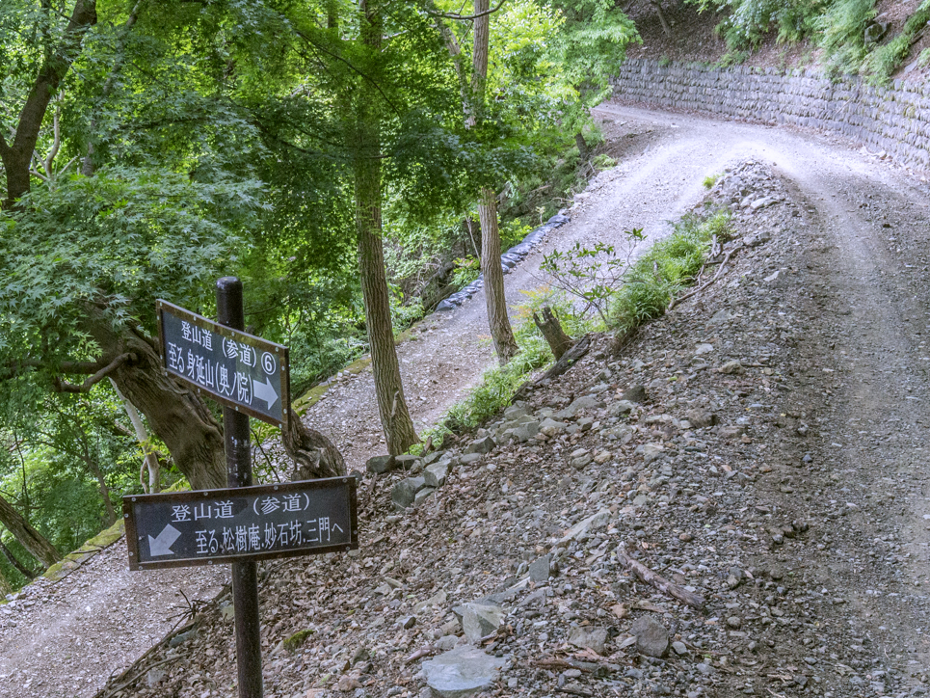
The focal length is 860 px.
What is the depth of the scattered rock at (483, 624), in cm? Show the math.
Opposite edges: (462, 627), (501, 608)
Actual size ≈ 22.9 cm
Apparent size = √((501 - 462)² + (627 - 608)²) = 43 px
Depth = focal length · actual size / apparent size = 860 · 22.9 / 43 = 458.0 cm
